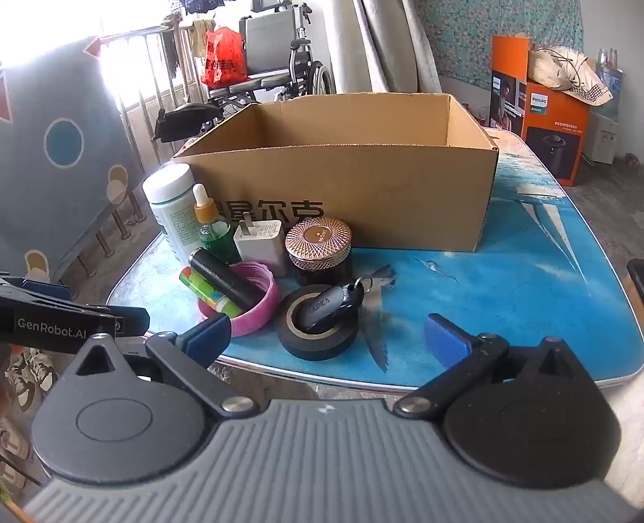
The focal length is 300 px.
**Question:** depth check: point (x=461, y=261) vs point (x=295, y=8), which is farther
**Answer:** point (x=295, y=8)

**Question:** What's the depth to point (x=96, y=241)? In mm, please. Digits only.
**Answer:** 1132

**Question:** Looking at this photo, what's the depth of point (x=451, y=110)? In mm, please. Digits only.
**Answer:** 377

